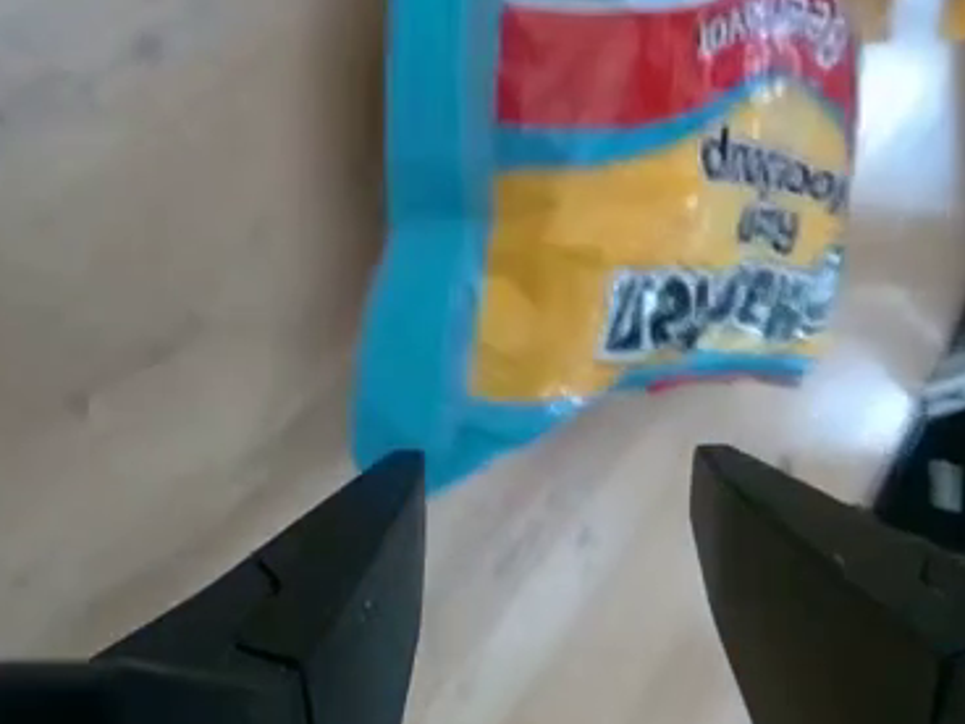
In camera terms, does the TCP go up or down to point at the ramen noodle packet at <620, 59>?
Nudge it up.
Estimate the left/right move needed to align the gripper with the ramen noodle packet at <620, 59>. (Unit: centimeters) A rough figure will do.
Roughly 1 cm to the right.
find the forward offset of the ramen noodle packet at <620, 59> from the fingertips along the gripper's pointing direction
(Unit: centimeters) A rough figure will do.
2 cm forward.
